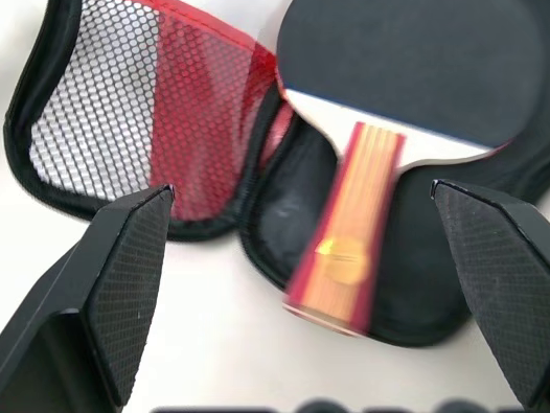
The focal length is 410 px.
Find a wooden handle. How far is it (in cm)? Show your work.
Location: (344, 225)
Endpoints: (324, 325), (365, 122)
Apparent size = √((365 - 324)² + (325 - 122)²) = 207 px
Real size ≈ 9.0 cm
Distance = focal length × real size / apparent size = 410 × 9.0 / 207 = 17.8 cm
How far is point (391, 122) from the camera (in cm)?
20.0
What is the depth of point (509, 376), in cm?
7.4
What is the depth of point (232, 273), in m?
0.189
